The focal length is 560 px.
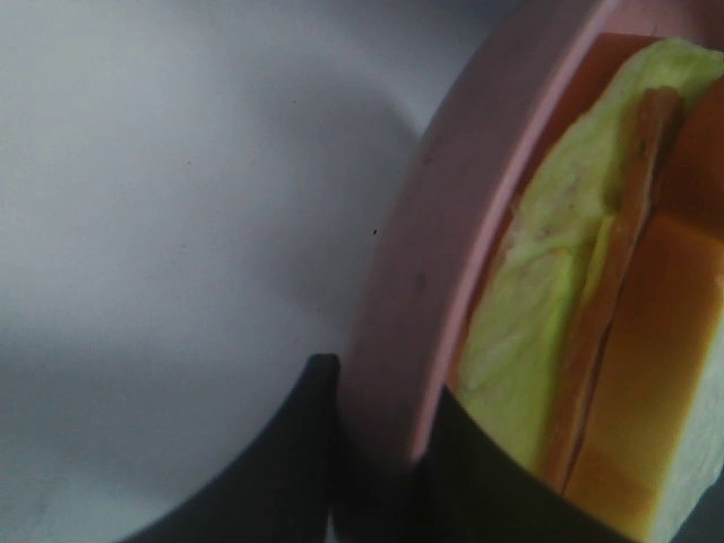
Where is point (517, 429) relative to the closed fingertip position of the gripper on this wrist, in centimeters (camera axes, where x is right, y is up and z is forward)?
(3.5, -0.9, 0.8)

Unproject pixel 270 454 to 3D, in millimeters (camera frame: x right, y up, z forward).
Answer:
(-13, -29, 79)

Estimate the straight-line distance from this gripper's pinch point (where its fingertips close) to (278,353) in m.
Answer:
0.160

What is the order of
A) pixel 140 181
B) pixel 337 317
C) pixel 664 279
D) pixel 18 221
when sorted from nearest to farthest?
pixel 664 279, pixel 18 221, pixel 140 181, pixel 337 317

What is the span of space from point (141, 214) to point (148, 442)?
0.099m

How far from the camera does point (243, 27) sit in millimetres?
221

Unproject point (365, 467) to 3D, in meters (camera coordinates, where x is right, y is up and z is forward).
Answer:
(0.001, -0.033, 0.086)

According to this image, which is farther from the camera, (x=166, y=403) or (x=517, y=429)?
(x=166, y=403)

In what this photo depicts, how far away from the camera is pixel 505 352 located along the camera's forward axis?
0.124 meters

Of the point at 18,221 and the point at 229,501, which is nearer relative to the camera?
the point at 229,501

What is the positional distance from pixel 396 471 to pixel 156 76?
17.2 centimetres

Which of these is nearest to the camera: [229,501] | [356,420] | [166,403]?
[229,501]

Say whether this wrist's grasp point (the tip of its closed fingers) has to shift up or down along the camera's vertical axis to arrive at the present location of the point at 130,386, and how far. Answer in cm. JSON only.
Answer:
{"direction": "down", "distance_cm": 2.3}

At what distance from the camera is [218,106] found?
22.2cm

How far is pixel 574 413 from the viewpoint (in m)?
0.126

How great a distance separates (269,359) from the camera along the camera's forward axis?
0.271 metres

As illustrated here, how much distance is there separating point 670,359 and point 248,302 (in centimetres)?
17.6

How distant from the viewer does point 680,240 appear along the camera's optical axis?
125 millimetres

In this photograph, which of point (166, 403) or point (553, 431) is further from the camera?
point (166, 403)

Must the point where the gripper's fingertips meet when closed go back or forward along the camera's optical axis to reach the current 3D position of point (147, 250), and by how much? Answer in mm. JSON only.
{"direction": "forward", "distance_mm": 96}

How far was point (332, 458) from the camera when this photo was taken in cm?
9.3

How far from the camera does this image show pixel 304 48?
0.794ft

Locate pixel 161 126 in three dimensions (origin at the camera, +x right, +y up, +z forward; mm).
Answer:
(-74, 45, 208)

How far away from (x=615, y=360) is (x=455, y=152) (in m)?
0.069

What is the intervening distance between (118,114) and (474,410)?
0.506ft

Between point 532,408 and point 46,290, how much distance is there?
6.42 inches

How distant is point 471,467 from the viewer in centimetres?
7.6
